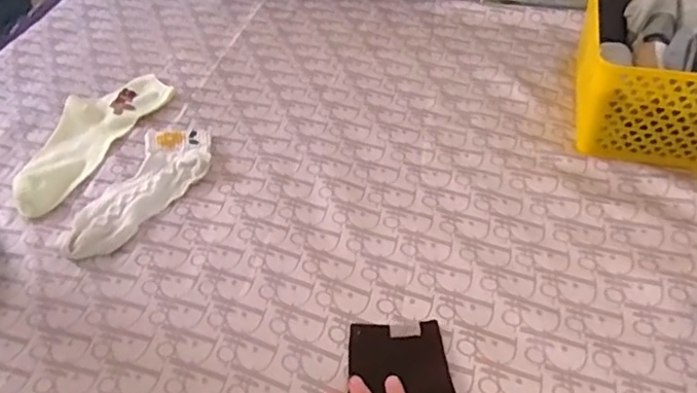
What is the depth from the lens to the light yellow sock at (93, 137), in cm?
65.4
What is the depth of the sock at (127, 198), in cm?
59.9
